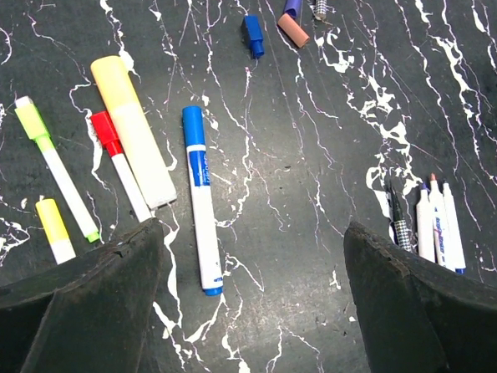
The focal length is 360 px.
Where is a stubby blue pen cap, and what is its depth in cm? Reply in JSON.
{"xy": [251, 22], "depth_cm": 30.7}
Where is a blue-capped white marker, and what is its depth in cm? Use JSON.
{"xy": [195, 135], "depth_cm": 27.6}
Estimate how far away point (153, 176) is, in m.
0.267
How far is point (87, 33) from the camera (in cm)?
28.3
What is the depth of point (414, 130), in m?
0.345
